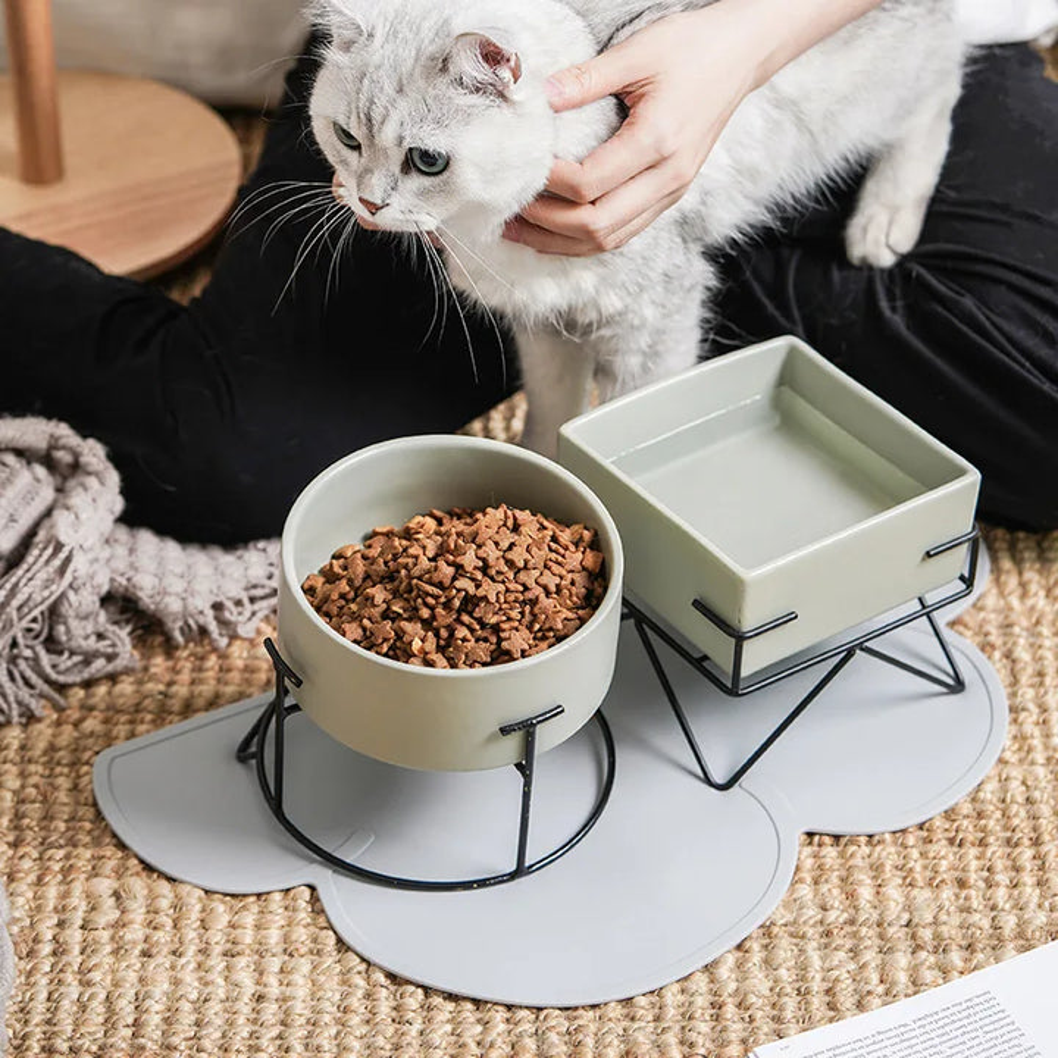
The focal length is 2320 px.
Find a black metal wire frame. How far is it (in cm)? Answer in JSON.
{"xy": [394, 880], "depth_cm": 95.7}
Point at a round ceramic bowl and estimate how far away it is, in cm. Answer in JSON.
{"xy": [440, 695], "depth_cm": 87.7}
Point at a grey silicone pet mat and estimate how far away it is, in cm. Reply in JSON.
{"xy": [623, 864], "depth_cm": 97.1}
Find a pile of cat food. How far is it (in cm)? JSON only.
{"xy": [463, 587], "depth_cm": 90.6}
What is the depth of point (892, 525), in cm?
94.0
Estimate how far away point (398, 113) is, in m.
0.917
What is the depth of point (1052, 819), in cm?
101.0
